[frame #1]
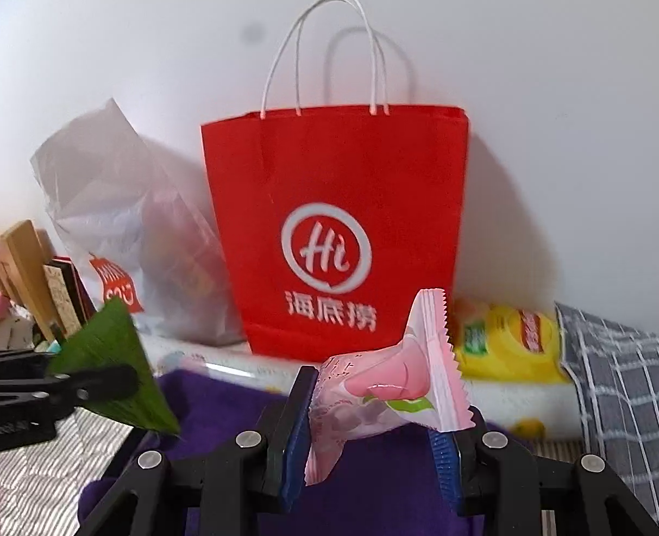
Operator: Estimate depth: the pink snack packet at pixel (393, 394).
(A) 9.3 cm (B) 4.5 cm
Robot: A
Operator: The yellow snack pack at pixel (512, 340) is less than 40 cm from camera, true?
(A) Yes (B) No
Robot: A
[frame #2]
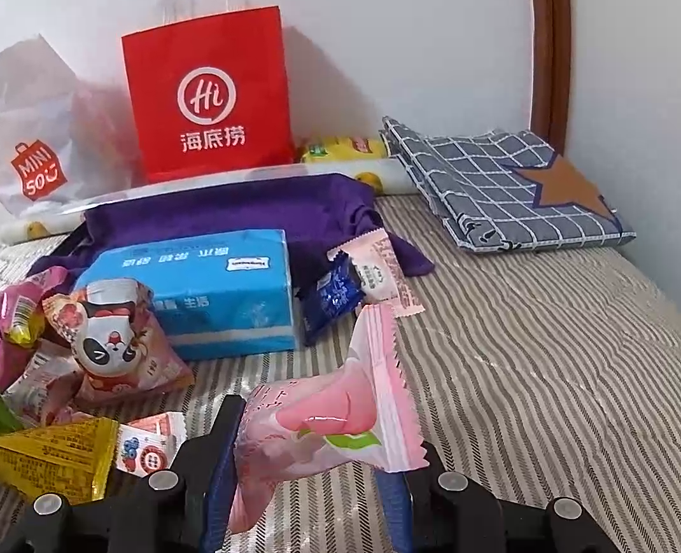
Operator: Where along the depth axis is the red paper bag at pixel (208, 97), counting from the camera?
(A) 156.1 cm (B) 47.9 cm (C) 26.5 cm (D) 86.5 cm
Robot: B
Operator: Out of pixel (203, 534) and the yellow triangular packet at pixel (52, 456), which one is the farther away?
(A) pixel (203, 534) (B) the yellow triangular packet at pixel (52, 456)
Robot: B
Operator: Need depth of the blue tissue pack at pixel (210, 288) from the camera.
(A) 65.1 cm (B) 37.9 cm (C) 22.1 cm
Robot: C
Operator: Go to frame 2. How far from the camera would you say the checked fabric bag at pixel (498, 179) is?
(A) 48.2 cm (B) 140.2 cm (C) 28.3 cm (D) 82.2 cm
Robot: A
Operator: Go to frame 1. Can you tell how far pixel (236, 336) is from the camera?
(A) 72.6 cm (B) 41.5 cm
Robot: B
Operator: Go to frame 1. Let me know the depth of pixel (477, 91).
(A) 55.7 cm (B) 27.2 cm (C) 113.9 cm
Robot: B
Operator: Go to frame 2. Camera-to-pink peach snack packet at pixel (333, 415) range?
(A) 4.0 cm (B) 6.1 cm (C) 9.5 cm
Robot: C
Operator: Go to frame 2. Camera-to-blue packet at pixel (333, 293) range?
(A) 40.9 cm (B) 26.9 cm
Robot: B
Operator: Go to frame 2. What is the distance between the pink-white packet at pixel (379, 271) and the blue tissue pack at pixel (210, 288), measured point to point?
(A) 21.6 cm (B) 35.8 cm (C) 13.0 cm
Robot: C
